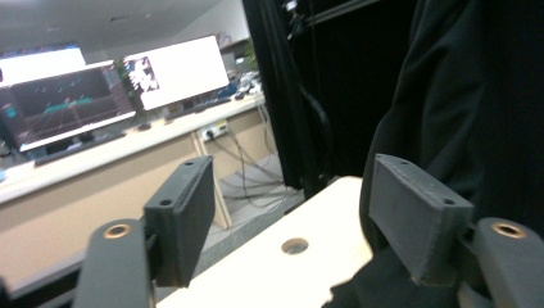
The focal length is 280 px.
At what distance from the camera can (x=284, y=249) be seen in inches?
16.39

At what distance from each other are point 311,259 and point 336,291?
7.2 cm

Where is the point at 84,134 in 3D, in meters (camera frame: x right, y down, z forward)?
(-0.973, -0.106, 1.435)

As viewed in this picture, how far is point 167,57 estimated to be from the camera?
5.205 feet

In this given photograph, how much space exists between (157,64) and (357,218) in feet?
4.921

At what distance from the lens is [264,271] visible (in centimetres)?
38.0

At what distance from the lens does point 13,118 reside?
55.19 inches

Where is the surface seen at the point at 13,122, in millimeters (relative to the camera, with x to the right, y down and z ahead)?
(-1303, -161, 1395)

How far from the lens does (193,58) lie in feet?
5.422

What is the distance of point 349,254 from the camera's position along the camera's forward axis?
377 millimetres

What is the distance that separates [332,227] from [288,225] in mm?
75

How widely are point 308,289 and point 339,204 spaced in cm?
18.6

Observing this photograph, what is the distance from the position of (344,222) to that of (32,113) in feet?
5.756

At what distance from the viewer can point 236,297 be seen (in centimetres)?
35.1

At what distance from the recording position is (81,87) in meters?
1.584

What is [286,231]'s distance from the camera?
0.451m

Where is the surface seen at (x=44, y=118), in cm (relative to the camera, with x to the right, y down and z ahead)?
(-122.6, -19.3, 148.8)
